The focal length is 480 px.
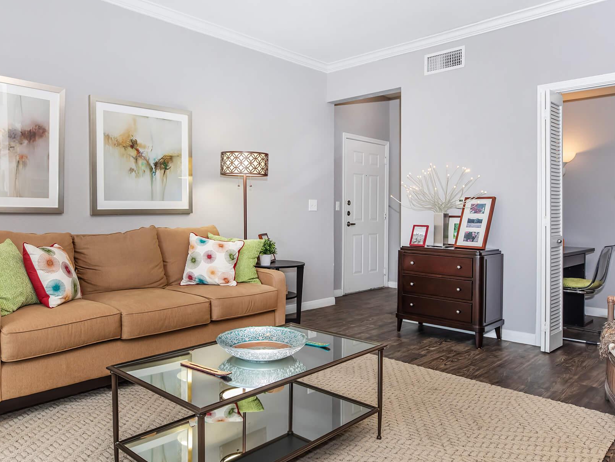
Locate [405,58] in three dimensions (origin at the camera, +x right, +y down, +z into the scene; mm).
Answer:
(962, -1703, 4807)

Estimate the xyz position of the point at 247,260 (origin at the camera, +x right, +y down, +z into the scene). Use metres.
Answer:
(-0.48, 0.23, 3.77)

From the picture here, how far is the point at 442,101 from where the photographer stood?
4.57 metres

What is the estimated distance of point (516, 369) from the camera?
3404mm

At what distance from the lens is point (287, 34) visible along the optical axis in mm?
4514

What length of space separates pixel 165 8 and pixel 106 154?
4.38 feet

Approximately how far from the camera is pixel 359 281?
642 cm

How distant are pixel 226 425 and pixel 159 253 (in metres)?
1.84

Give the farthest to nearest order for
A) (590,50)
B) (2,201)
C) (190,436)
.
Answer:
(590,50) → (2,201) → (190,436)

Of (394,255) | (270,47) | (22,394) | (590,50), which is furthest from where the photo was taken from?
(394,255)

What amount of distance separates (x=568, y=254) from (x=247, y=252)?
3.02 meters

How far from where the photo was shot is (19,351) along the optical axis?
7.71ft

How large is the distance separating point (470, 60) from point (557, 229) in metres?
1.66

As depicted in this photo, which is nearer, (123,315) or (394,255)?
(123,315)

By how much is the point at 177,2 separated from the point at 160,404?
119 inches

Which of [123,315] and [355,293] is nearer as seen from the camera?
[123,315]

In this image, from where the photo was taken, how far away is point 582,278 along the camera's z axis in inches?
199

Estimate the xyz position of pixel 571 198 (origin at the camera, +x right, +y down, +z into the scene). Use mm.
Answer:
(2861, -356, 5341)

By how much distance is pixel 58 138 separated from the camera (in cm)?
337

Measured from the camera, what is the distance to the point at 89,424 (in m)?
2.40

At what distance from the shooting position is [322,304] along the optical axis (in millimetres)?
5346

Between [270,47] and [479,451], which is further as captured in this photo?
[270,47]

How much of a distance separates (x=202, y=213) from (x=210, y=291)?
117cm
